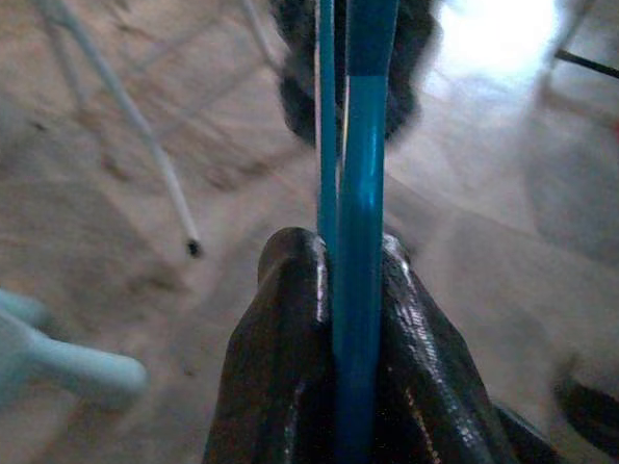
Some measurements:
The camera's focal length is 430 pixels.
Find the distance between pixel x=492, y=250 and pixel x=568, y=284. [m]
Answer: 0.155 meters.
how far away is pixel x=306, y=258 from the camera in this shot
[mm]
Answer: 72 millimeters.
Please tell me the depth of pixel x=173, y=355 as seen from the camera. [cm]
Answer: 77.6 centimeters.
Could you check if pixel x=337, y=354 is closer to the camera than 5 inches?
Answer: Yep.
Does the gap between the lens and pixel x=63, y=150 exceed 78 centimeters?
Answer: Yep.
